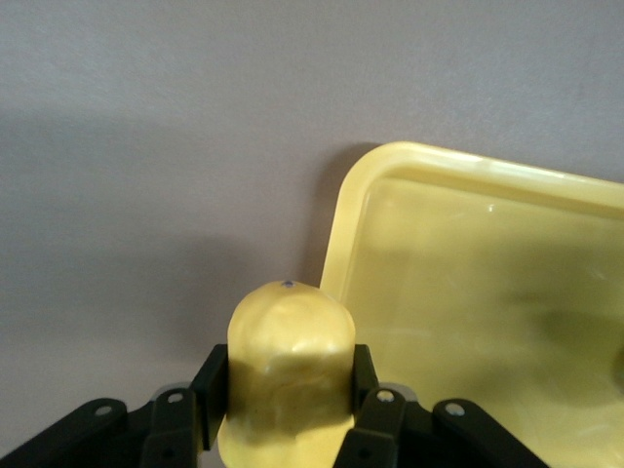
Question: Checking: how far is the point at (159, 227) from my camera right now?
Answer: 24.9 cm

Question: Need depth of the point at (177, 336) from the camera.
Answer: 27.1 cm

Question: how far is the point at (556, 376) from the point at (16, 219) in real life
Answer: 40.6 cm

